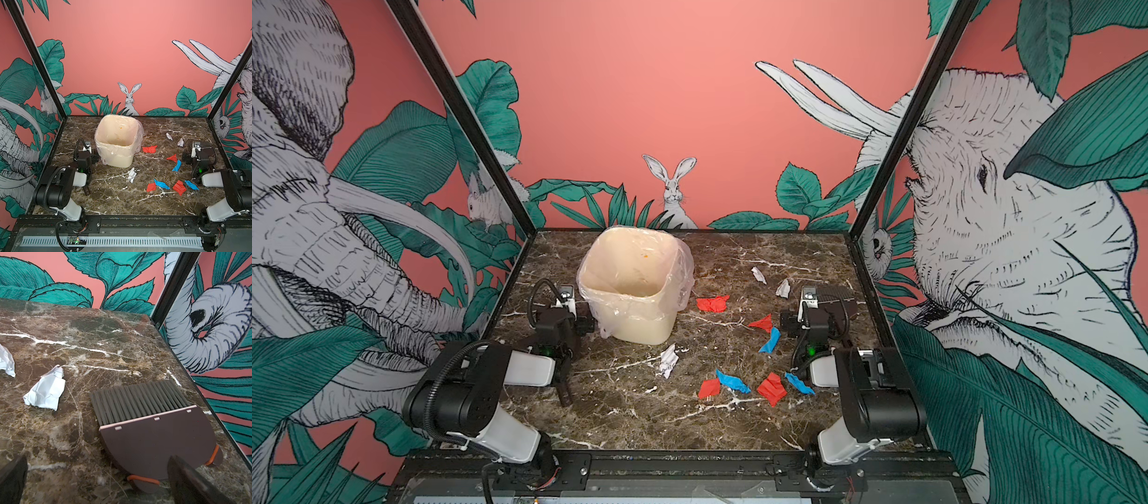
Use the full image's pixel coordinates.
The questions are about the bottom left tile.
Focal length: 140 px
The distance between the camera and pixel x=17, y=317 comes out to 0.253 m.
Measured from the camera, the farther of the dark hand brush near x=153, y=439 and pixel x=137, y=375 is pixel x=137, y=375.
From where the picture was taken, pixel x=238, y=421 is about 0.300 m away.
Out of pixel x=181, y=295 and pixel x=207, y=444, the one further from the camera is pixel x=181, y=295.
